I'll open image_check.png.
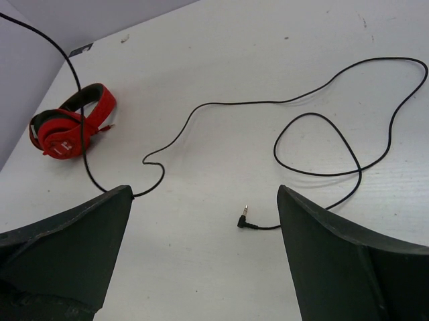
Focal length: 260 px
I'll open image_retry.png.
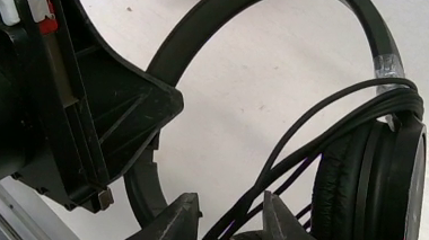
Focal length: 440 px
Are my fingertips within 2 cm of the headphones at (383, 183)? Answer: no
